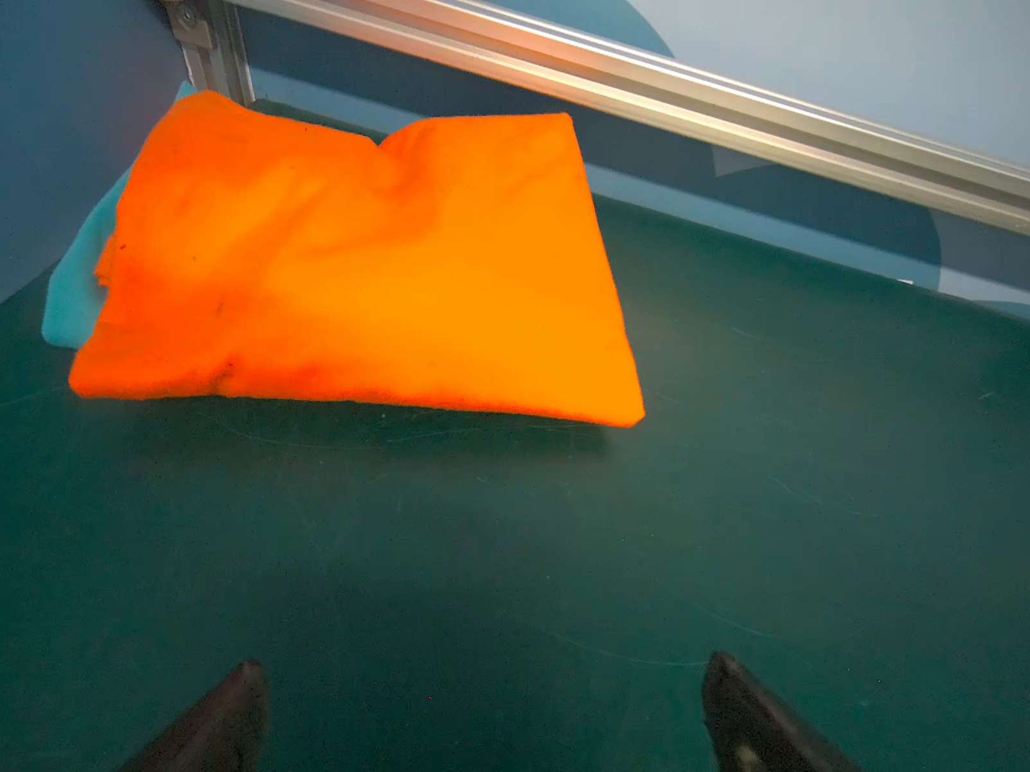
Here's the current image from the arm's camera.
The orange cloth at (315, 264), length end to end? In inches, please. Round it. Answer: That's around 9 in.
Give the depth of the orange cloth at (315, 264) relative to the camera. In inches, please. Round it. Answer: Roughly 7 in from the viewpoint.
